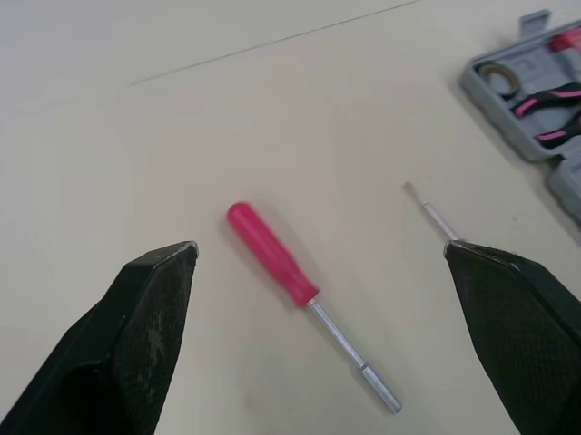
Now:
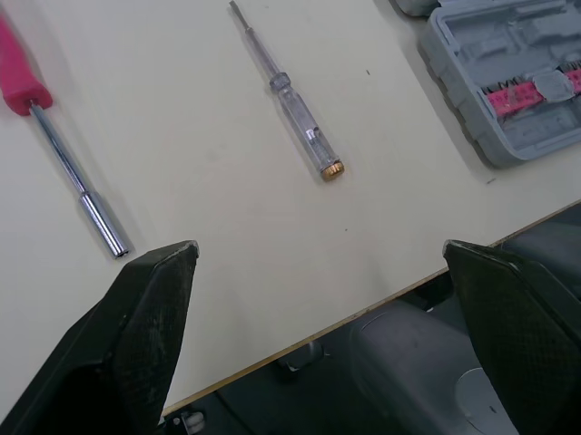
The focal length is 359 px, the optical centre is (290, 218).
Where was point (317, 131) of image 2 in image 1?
hidden
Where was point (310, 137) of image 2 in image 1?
hidden
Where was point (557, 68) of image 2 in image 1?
out of view
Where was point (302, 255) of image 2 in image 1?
hidden
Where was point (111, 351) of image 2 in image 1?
on the gripper
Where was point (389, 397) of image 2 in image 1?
out of view
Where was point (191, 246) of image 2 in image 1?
on the gripper
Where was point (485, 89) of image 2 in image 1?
out of view
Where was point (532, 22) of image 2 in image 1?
out of view
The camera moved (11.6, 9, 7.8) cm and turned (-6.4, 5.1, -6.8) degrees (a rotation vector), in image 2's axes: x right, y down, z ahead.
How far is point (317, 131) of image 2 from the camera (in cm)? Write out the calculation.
Match in image 1: hidden, so can't triangulate
Estimated depth ≈ 20.7 cm
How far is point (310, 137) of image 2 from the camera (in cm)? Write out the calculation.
Match in image 1: hidden, so can't triangulate
Estimated depth ≈ 20.6 cm
